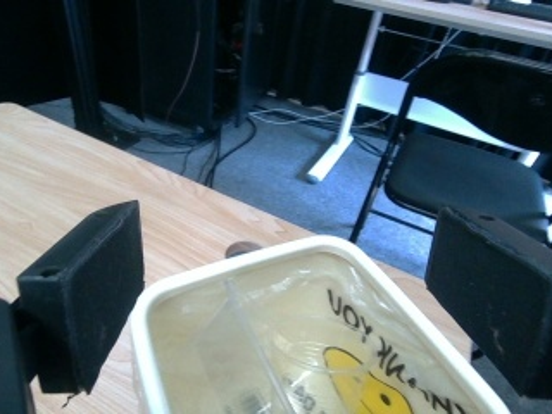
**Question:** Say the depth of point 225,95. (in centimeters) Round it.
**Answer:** 178 cm

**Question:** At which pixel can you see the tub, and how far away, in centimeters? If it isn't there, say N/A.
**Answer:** 168,344, 22 cm

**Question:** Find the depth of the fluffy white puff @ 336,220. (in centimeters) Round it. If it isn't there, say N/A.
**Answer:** N/A

